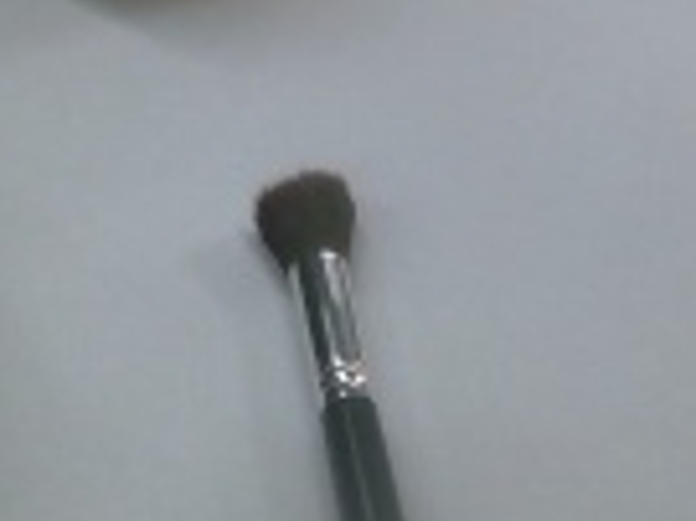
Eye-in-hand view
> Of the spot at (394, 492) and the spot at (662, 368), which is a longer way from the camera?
spot at (662, 368)
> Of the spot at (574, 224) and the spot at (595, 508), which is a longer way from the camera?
spot at (574, 224)
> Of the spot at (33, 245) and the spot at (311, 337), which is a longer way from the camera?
spot at (33, 245)
